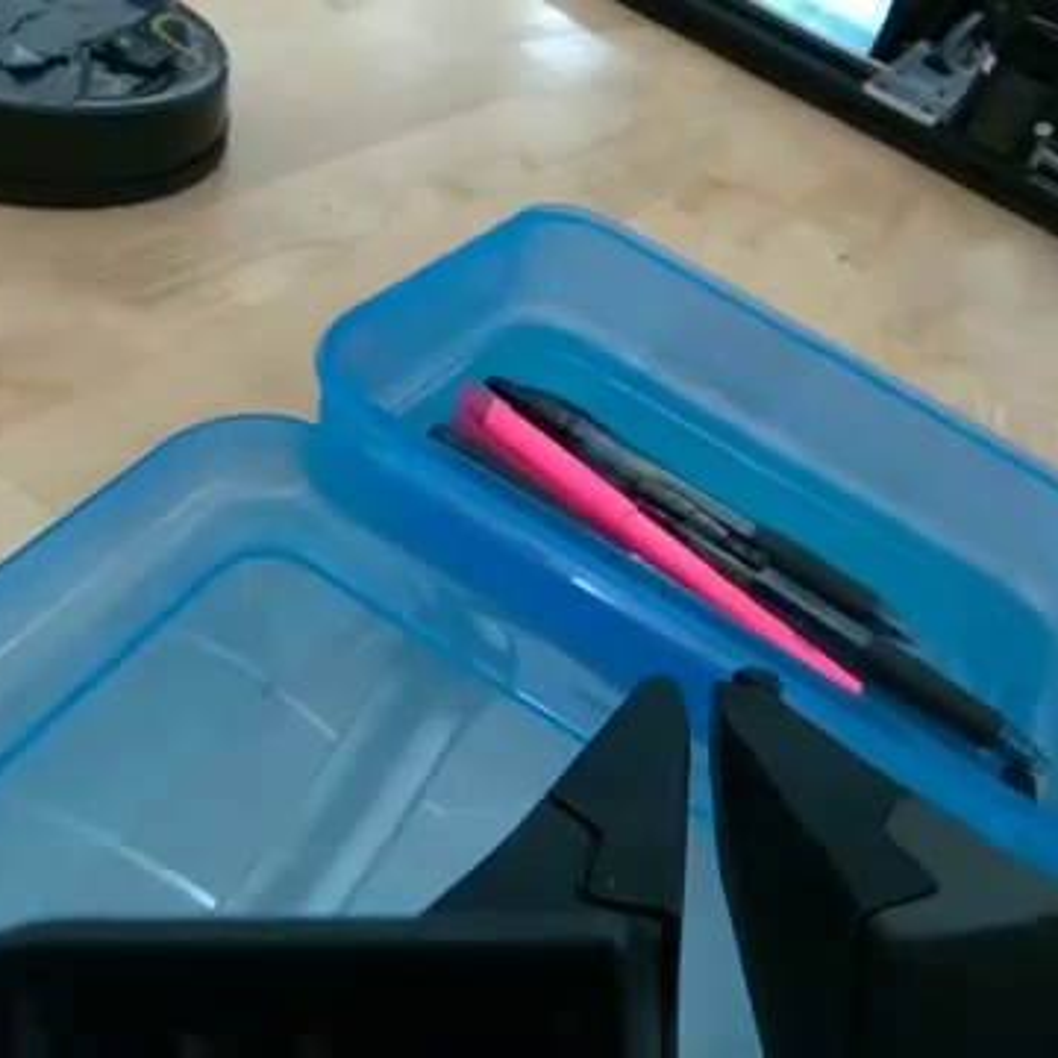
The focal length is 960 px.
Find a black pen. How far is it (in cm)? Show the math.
Position in the image: (756, 545)
Opposite edges: (488, 380), (906, 636)
Apparent size = √((906 − 488)² + (636 − 380)²) = 490 px
True size ≈ 14.6 cm
Distance = focal length × true size ÷ apparent size = 960 × 14.6 ÷ 490 = 28.6 cm
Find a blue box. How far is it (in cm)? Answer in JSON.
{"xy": [254, 700], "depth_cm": 20.3}
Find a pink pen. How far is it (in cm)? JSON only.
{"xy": [489, 424], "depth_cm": 27.4}
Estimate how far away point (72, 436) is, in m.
0.24
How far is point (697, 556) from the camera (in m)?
0.26
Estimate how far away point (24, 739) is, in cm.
18.1
